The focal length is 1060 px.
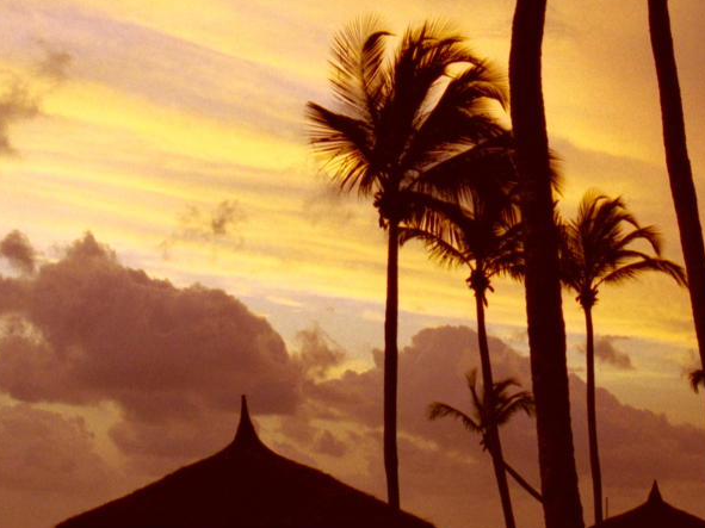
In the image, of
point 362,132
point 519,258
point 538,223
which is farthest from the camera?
point 519,258

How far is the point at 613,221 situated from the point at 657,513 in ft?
25.9

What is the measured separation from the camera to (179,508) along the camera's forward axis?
10852mm

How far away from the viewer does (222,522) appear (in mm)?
10610

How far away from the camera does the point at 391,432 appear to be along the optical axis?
1645cm

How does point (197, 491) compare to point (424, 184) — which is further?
point (424, 184)

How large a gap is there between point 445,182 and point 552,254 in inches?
407

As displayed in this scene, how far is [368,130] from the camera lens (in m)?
16.9

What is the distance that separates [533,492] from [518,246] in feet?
15.3

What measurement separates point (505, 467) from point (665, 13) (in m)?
12.0

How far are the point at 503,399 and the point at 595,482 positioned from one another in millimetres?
3995

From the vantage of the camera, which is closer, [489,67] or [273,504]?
[273,504]

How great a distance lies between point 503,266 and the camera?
2093 centimetres

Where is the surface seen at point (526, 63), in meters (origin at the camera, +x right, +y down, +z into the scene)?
(1.29, -1.48, 7.74)

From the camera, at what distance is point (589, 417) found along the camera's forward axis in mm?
24622

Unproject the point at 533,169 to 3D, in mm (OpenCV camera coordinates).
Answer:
(1269, -663, 7373)

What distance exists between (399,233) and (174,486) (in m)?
7.82

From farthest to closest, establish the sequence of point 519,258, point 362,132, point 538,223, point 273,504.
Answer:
1. point 519,258
2. point 362,132
3. point 273,504
4. point 538,223

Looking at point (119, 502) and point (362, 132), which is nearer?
point (119, 502)

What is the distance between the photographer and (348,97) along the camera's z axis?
1712 cm

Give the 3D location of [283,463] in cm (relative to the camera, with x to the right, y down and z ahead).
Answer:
(-75, 216, 1164)

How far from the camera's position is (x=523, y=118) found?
24.6ft

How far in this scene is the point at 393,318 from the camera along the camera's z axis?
16.7m
